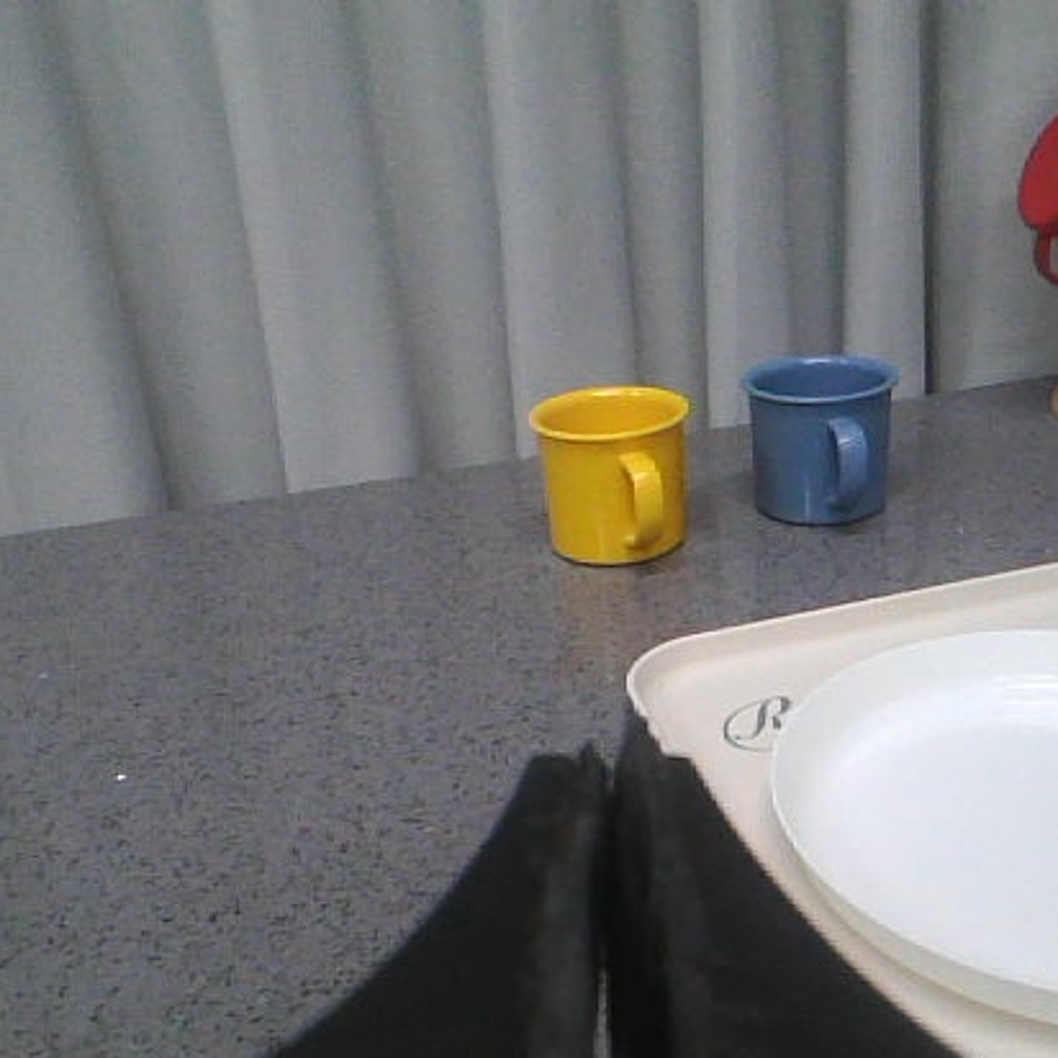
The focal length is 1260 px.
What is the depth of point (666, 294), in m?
0.77
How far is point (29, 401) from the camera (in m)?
0.69
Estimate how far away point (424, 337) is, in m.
0.74
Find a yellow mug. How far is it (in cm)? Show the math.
Location: (609, 437)
Edges: (545, 475), (684, 475)
Apparent size = 684 − 545 = 139 px
Real size ≈ 6.7 cm
Distance from the camera = focal length × real size ÷ apparent size = 1260 × 6.7 ÷ 139 = 60.7 cm
